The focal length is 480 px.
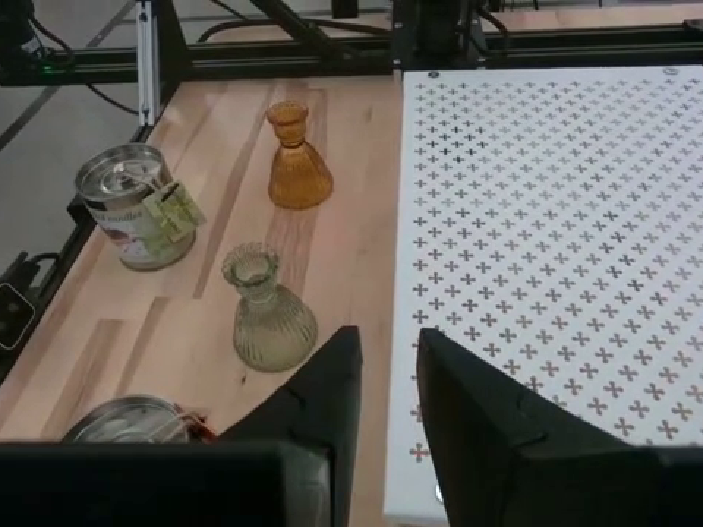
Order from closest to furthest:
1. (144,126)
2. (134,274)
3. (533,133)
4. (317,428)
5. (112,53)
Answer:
(317,428)
(533,133)
(134,274)
(144,126)
(112,53)

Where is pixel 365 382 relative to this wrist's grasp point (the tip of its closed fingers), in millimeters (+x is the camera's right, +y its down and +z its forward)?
(1, 69, 246)

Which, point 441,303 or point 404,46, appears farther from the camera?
point 404,46

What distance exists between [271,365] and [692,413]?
0.265m

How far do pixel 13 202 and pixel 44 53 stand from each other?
1478mm

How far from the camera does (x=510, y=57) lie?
61.1cm

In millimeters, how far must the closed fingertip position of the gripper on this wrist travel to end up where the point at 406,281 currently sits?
134

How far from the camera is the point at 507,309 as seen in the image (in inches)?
8.91

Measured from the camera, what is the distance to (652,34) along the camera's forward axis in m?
0.632

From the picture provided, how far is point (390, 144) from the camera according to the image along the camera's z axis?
54.2cm

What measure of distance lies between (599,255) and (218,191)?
0.383 m

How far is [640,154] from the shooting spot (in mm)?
292

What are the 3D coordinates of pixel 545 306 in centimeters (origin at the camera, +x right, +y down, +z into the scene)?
(9.2, 2.0, 22.6)

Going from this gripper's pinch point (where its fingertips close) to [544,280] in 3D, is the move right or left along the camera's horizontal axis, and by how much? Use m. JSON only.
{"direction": "right", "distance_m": 0.086}

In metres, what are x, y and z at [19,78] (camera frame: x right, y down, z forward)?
(-0.490, -0.274, 0.693)

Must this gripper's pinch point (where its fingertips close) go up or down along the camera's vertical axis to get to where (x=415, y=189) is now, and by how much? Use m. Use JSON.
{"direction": "up", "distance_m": 0.063}

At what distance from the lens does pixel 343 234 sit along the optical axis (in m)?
0.454

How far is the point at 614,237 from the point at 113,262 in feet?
1.365

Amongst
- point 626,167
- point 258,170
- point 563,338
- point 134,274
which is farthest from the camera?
point 258,170

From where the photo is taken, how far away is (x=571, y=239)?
0.253 metres

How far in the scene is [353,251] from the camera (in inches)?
17.36

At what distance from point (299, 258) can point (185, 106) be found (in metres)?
0.326

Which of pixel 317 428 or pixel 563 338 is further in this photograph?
pixel 563 338

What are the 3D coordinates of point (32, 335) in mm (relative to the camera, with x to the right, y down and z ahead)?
(-273, 62, 401)

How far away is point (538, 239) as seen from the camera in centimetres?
25.4

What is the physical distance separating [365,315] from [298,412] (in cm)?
32.9

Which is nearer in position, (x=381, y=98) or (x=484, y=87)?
(x=484, y=87)
